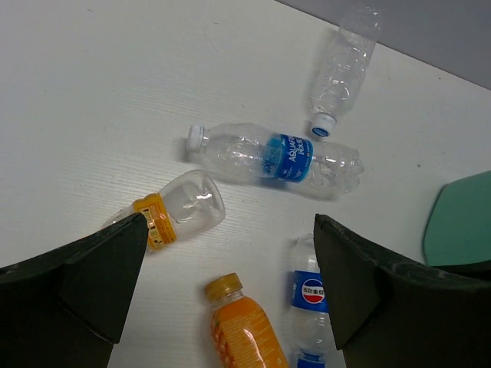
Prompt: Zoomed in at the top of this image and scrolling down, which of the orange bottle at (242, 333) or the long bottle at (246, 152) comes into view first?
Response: The long bottle.

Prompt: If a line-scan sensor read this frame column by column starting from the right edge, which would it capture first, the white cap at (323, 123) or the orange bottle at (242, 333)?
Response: The white cap.

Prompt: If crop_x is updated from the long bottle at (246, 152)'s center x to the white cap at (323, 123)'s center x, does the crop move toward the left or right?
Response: Right.

